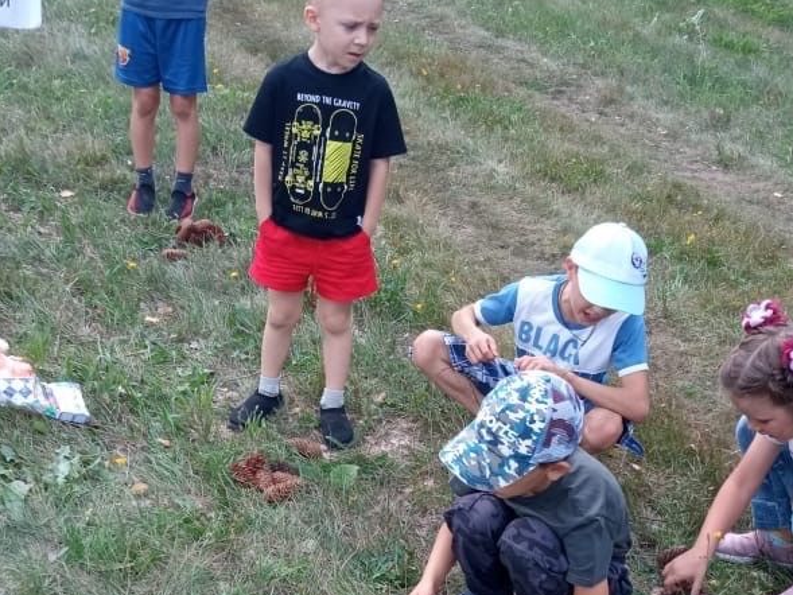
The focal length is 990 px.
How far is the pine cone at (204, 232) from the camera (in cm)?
491.4
